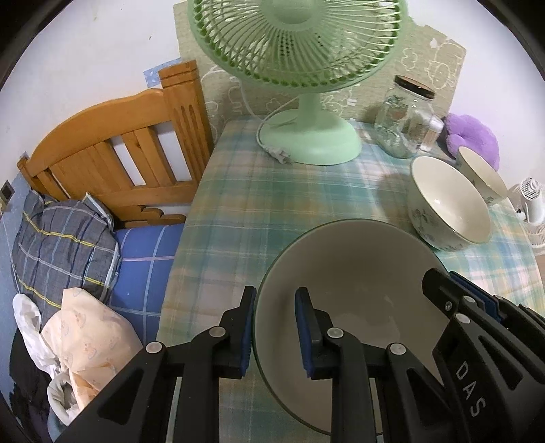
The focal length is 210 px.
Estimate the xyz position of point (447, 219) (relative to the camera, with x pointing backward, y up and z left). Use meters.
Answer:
(-0.207, 0.024, -0.230)

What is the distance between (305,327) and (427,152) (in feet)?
1.464

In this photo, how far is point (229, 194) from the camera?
0.249m

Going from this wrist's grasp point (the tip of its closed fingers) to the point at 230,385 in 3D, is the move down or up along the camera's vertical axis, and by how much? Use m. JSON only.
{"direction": "down", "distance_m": 0.086}

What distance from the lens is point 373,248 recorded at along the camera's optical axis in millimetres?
129

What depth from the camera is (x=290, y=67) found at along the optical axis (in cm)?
15.2

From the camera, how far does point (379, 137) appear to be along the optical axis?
303 millimetres

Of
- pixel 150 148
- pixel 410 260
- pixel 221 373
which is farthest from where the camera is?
pixel 150 148

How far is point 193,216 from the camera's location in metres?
0.231

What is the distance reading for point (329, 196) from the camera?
247 millimetres

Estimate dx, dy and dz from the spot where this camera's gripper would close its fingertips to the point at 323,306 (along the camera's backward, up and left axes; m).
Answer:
(-0.011, -0.014, -0.035)

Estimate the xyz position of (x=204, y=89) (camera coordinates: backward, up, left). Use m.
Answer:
(-0.331, 0.302, 0.143)

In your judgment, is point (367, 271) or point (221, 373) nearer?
point (221, 373)

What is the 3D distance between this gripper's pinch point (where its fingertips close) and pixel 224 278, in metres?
0.076

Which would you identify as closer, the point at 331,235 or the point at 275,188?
the point at 331,235

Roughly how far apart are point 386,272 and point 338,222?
52 millimetres

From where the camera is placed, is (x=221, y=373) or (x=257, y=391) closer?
(x=221, y=373)

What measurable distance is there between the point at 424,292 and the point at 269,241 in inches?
5.89

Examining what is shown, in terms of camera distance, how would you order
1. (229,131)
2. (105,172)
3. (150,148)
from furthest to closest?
(105,172) > (150,148) > (229,131)

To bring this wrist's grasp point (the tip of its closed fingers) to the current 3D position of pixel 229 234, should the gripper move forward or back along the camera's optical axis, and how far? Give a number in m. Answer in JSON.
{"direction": "forward", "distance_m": 0.086}

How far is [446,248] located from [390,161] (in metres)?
0.190

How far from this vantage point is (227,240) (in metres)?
0.213

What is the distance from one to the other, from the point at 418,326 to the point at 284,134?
0.301m

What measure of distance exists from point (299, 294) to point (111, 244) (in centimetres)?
66.6

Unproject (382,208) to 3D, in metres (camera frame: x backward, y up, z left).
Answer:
(-0.237, 0.037, -0.135)

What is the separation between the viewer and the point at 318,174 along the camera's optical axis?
0.269m

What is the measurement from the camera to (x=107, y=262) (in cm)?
48.2
